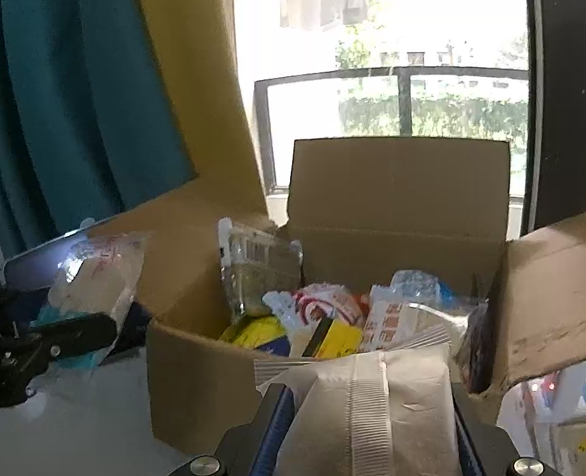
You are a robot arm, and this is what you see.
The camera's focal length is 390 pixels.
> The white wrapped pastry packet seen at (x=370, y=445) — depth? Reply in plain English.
0.086 m, roughly.
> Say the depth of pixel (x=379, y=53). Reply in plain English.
I'd estimate 1.648 m.
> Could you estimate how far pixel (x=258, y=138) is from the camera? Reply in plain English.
Close to 2.084 m.
